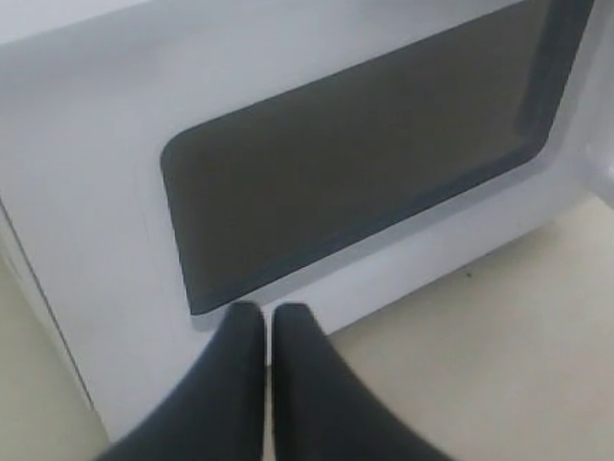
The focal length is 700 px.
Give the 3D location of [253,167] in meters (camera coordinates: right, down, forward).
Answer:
(-0.023, -0.028, 0.305)

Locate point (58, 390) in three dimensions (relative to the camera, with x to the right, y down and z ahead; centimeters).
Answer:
(-14.9, 9.6, 42.0)

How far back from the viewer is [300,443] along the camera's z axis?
72 millimetres

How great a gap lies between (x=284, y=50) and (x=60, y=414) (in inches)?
10.48

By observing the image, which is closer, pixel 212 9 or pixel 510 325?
pixel 212 9

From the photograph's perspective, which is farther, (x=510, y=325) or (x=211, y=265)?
(x=510, y=325)

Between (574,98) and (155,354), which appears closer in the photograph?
(155,354)

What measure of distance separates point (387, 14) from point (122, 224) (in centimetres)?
13.4

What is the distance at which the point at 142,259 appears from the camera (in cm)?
28.9

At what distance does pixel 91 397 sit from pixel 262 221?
0.117m

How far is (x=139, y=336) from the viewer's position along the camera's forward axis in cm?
32.4

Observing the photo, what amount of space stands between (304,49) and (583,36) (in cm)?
18.7

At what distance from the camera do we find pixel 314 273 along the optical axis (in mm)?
389

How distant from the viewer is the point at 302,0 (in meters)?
0.250

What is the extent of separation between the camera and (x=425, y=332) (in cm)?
44.6

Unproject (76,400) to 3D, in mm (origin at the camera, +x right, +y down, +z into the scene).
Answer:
(-137, 101, 416)

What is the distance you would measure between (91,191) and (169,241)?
0.054m

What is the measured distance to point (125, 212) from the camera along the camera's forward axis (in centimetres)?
26.4

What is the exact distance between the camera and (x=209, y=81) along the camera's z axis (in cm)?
24.8

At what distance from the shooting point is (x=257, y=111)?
279 mm

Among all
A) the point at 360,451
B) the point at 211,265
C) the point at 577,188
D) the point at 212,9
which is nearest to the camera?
the point at 360,451

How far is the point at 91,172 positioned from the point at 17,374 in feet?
0.789

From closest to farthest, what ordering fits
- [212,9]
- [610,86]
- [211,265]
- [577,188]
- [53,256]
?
[212,9] → [53,256] → [211,265] → [610,86] → [577,188]
